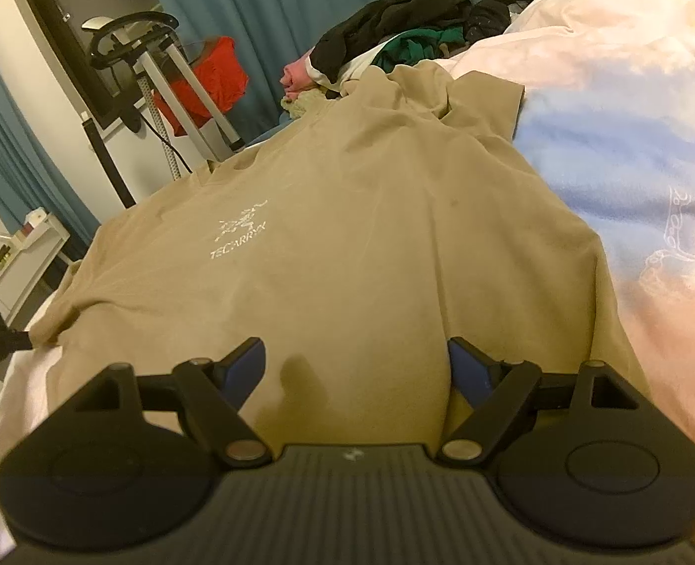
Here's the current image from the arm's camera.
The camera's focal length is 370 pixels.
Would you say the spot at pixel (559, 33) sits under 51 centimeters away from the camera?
yes
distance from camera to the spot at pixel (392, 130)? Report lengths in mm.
268 millimeters
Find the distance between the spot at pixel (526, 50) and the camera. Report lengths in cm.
30.2 centimeters
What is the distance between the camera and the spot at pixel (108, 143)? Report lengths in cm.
133.9 centimeters
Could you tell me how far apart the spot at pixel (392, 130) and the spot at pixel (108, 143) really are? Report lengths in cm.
163.2 centimeters
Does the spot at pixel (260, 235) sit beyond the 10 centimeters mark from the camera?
yes
